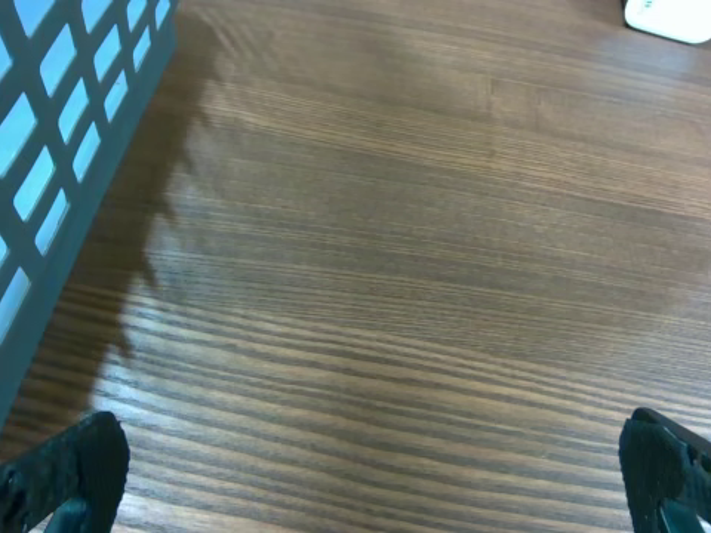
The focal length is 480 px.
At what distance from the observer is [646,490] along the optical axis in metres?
0.08

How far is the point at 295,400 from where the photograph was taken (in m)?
0.22

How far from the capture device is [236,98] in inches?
12.33

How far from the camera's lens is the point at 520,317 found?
253mm

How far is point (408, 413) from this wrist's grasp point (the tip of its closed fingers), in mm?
132

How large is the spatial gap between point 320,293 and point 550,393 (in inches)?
4.92

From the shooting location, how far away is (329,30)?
1.190 feet

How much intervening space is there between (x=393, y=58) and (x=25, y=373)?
0.30 m

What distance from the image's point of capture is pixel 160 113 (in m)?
0.30

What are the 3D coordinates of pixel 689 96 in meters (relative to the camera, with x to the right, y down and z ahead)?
(0.273, -0.139, 0.376)

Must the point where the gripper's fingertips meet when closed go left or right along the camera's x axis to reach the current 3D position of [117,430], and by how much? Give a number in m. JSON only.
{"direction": "left", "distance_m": 0.049}

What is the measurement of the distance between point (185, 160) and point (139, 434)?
15.3 cm

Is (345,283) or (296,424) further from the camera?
(345,283)

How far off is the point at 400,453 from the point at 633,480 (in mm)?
136

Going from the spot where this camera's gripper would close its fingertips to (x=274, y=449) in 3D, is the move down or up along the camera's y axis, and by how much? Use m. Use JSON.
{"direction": "down", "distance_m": 0.044}

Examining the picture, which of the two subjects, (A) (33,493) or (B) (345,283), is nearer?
(A) (33,493)

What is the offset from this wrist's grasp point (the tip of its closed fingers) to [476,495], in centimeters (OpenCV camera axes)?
(4.9, 6.6, 11.1)

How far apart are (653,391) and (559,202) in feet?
0.41

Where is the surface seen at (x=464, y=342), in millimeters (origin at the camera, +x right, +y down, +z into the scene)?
(56, 39, 243)

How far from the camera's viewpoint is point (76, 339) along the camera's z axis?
0.22 meters

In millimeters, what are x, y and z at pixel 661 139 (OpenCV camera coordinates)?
(228, -94, 344)

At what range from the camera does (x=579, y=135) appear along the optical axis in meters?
0.34

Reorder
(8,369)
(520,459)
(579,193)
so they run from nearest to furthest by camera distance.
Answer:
(8,369)
(520,459)
(579,193)

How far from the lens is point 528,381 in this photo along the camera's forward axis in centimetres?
23.5

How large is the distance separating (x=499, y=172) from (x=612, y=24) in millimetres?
238

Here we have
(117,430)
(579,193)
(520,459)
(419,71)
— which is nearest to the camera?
(117,430)

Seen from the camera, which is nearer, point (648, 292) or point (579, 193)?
point (648, 292)
